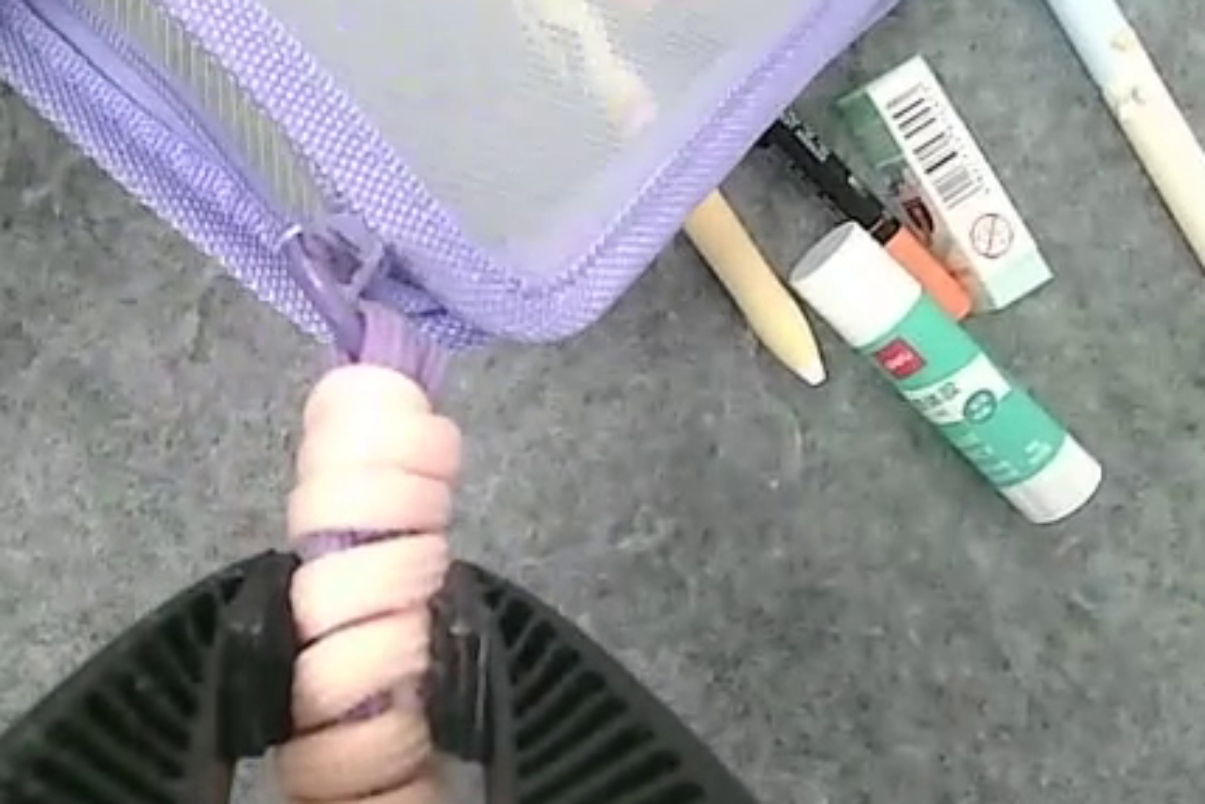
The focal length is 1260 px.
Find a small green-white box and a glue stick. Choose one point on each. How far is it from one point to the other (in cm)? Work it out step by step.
Small green-white box: pixel (947, 181), depth ≈ 28.4 cm
Glue stick: pixel (947, 375), depth ≈ 27.9 cm
Offset in the image plane ≈ 4.3 cm
Depth offset = 28.4 − 27.9 = 0.5 cm
Distance = √(offset in the image plane² + depth offset²) = √(4.3² + 0.5²) = 4.3 cm
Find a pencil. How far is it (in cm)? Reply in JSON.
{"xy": [756, 276], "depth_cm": 28.3}
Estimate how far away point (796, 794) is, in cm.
28.7
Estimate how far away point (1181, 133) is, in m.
0.30
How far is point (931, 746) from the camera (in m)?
0.29
